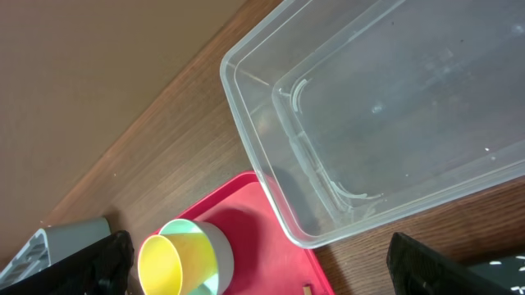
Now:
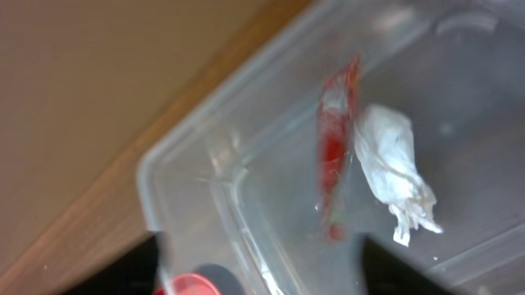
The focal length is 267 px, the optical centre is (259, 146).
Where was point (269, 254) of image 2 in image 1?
[325, 154]
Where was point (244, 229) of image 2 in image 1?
[302, 133]
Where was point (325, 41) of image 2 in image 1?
out of view
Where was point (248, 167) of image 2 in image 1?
[307, 78]
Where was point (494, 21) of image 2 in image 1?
out of view
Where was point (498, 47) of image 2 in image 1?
out of view
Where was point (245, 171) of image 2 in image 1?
[304, 82]
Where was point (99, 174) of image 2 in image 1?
[159, 94]
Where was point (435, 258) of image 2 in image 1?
[485, 151]
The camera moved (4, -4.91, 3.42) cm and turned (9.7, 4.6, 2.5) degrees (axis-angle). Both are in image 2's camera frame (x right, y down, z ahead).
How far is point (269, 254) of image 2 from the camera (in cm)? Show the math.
Match in image 1: (325, 154)
Lens distortion: small
Corrected for the turn = (325, 154) rotated by (-9.7, -4.6, -2.5) degrees = (305, 197)
Shift in y = 197 − 254 = -57 px
Pixels from centre = 197 − 146 = 51 px
Depth = (focal length × move down − pixels from centre × move ahead) / shift = (267 × (-4.91) − 51 × 3.42) / (-57) = (-1310.97 − 174.42) / (-57) = -1485.39 / (-57) = 26.1 cm
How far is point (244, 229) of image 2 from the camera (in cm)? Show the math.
Match in image 1: (302, 133)
Lens distortion: small
Corrected for the turn = (302, 133) rotated by (-9.7, -4.6, -2.5) degrees = (281, 177)
Shift in y = 177 − 229 = -52 px
Pixels from centre = 177 − 146 = 31 px
Depth = (focal length × move down − pixels from centre × move ahead) / shift = (267 × (-4.91) − 31 × 3.42) / (-52) = (-1310.97 − 106.02) / (-52) = -1416.99 / (-52) = 27.2 cm
